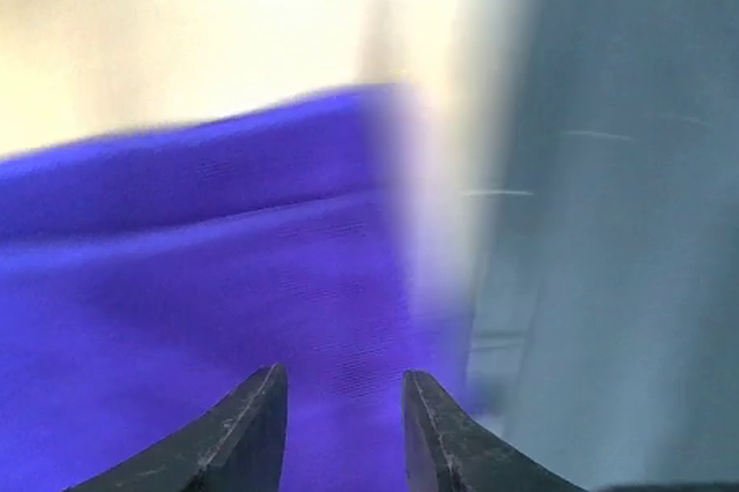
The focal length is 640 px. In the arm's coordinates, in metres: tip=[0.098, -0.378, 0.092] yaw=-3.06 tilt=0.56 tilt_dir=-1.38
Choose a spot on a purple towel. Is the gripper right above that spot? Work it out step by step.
Purple towel: pixel (54, 304)
Spot straight below the gripper: (364, 288)
Error right in the image ≈ -0.110 m
Error up in the image ≈ -0.006 m
Image right, in the arm's axes = (cos(yaw), sin(yaw)) = (cos(-3.06), sin(-3.06)) = (-0.997, -0.082)
Image up, in the arm's axes = (-sin(yaw), cos(yaw)) = (0.082, -0.997)
Move = error right × image right + error up × image up = -0.110 × (-0.997, -0.082) + (-0.006) × (0.082, -0.997) = (0.109, 0.015) m
Goal = tip + move = (0.098, -0.378) + (0.109, 0.015) = (0.207, -0.363) m
Length of the move = √(0.109² + 0.015²) = 0.110 m
Lined up (within 0.02 m)? 0.110 ≥ 0.02, so no
